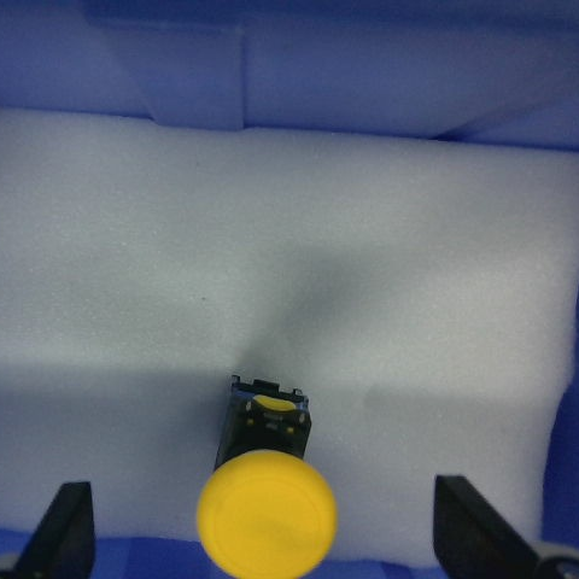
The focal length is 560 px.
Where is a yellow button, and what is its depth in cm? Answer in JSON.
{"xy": [268, 507], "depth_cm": 15.0}
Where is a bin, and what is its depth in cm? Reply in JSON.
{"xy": [498, 72], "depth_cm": 12.6}
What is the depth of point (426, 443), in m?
0.23
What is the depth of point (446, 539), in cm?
13.7
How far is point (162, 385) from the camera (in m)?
0.23
